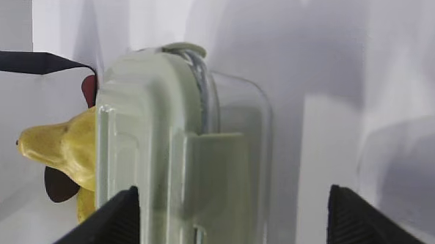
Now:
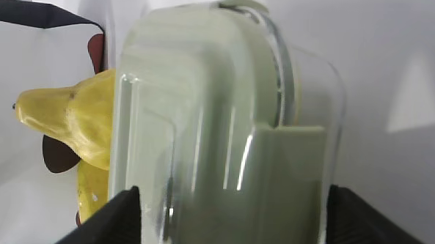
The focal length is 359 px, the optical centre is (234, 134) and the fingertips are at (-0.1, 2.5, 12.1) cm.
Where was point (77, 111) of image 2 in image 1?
[70, 142]
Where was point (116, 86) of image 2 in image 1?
[96, 116]
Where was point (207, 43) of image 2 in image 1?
[153, 78]
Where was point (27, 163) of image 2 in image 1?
[31, 195]
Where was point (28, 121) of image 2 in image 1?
[29, 154]
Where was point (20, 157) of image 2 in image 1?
[25, 191]
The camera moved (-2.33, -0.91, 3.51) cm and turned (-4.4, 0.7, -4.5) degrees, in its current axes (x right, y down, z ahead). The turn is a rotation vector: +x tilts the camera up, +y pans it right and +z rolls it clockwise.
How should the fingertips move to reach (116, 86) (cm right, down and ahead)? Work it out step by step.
Same point in image 1: (96, 116)
Lens distortion: small
Without the rotation = (96, 116) rotated by (4.4, -0.7, 4.5) degrees = (93, 77)
Parallax in x = 93 - 116 = -23 px
Pixels from centre = 93 - 234 = -141 px
Depth = (focal length * move right - pixels from centre * move ahead) / parallax = (359 * (-2.33) - (-141) * 3.51) / (-23) = (-836.47 - (-494.91)) / (-23) = -341.56 / (-23) = 14.9 cm
Right of the camera = (x - centre x) * depth / focal length = (116 - 234) * 14.9 / 359 = -4.9 cm
Down from the camera = (y - centre y) * depth / focal length = (86 - 134) * 14.9 / 359 = -2.0 cm
Offset = (right, down, depth) - fingertips = (-4.9, -2.0, 14.9) - (-0.1, 2.5, 12.1) = (-4.8, -4.5, 2.8) cm
Between the fingers? no
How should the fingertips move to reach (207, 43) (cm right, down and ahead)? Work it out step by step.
Same point in image 1: (153, 78)
Lens distortion: small
Without the rotation = (153, 78) rotated by (4.4, -0.7, 4.5) degrees = (153, 43)
Parallax in x = 153 - 207 = -54 px
Pixels from centre = 153 - 234 = -81 px
Depth = (focal length * move right - pixels from centre * move ahead) / parallax = (359 * (-2.33) - (-81) * 3.51) / (-54) = (-836.47 - (-284.31)) / (-54) = -552.16 / (-54) = 10.2 cm
Right of the camera = (x - centre x) * depth / focal length = (207 - 234) * 10.2 / 359 = -0.8 cm
Down from the camera = (y - centre y) * depth / focal length = (43 - 134) * 10.2 / 359 = -2.6 cm
Offset = (right, down, depth) - fingertips = (-0.8, -2.6, 10.2) - (-0.1, 2.5, 12.1) = (-0.7, -5.1, -1.9) cm
Between the fingers? no
